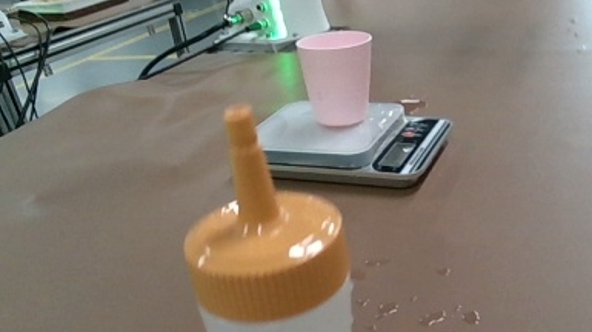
When painting this scene from back to front, would the pink cup be painted before the orange cap at 265,257?
[A] yes
[B] no
-> [A]
Should the photographer's focus distance for the orange cap at 265,257 be set nearer or farther compared with that for the pink cup?
[A] farther
[B] nearer
-> [B]
Sweeping a ruler's edge bottom-to-top across the picture, which object does it meet first, the pink cup or the orange cap at 265,257?
[A] the orange cap
[B] the pink cup
-> [A]
